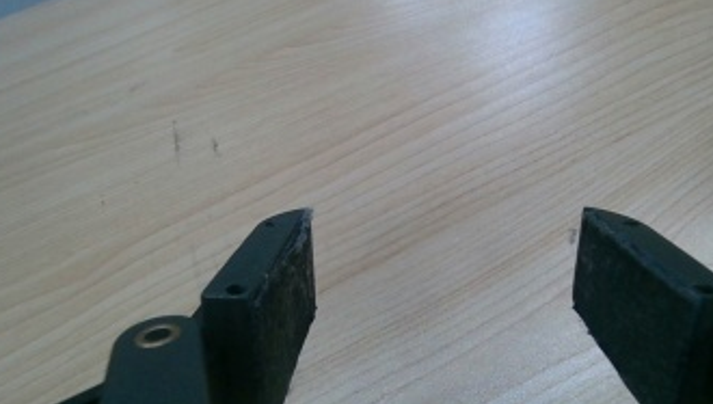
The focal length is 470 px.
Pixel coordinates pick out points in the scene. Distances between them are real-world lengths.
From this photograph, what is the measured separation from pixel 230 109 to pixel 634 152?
21.4 centimetres

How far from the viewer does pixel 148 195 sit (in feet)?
0.825

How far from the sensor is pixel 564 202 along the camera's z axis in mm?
185

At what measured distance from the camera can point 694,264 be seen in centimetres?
7.1

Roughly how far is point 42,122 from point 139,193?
123 millimetres

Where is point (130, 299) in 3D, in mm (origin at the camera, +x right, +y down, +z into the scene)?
(-98, 43, 211)

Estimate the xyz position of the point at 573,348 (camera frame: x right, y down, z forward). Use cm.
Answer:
(7.3, 4.9, 14.9)

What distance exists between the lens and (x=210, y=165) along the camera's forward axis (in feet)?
0.834

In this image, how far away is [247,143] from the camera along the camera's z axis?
258mm

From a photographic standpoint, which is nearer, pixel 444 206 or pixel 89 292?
pixel 444 206

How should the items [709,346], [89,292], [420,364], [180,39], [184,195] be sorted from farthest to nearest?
[180,39] > [184,195] > [89,292] > [420,364] > [709,346]

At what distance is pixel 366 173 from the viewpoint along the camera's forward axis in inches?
8.78

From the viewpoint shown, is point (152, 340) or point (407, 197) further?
point (407, 197)

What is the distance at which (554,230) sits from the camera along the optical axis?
0.586 feet

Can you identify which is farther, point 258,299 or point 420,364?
point 420,364

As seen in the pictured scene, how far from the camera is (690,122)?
194 millimetres

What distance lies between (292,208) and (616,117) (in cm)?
15.5

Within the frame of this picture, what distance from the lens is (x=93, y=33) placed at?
1.274 ft

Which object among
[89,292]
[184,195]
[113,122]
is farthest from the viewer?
[113,122]

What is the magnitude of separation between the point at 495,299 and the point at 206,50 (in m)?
0.262

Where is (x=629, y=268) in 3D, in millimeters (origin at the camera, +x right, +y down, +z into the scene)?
(48, 12, 78)

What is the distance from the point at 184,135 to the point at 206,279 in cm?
10.4

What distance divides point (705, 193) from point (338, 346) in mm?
154
